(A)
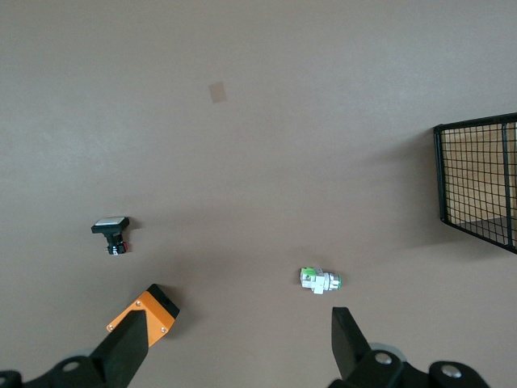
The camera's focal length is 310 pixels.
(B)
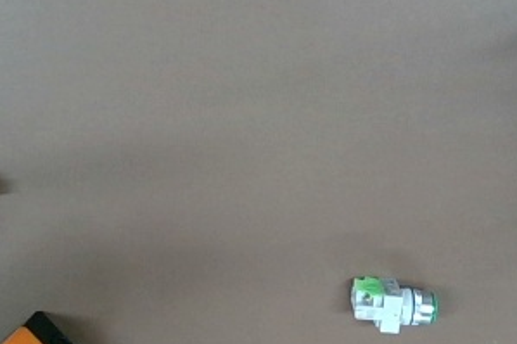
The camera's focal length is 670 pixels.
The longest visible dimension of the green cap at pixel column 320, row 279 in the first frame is 3 inches.
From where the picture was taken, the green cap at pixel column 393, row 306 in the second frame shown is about 20 inches away.
